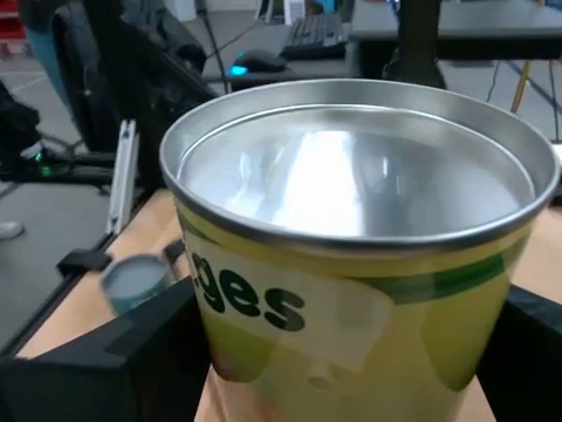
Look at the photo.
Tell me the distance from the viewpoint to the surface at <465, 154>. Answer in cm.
8.4 cm
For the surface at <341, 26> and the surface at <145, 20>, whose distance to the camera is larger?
The surface at <341, 26>
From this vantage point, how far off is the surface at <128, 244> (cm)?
47.9 cm
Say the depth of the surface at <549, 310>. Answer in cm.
7.2 cm
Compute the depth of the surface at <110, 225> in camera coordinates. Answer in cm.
49.9 cm
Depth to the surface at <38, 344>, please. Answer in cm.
36.6 cm
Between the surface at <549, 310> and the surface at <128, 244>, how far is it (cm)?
47.3 cm
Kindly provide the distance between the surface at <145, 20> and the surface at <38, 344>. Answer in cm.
37.6 cm
